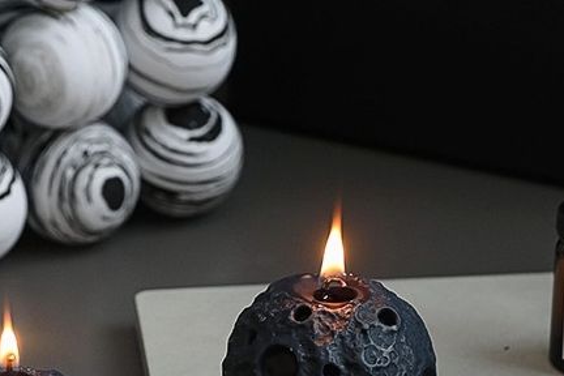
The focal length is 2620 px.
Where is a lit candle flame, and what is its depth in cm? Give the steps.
Position in the image: (334, 248)
Edge pixels: (328, 278), (338, 205)
Span in the image = √((338 − 328)² + (278 − 205)²) = 74 px
Real span ≈ 2.5 cm
Depth = focal length × real span / span in the image = 2620 × 2.5 / 74 = 88.5 cm
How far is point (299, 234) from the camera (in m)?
1.081
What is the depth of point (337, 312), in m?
0.853
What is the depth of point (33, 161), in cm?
103.2
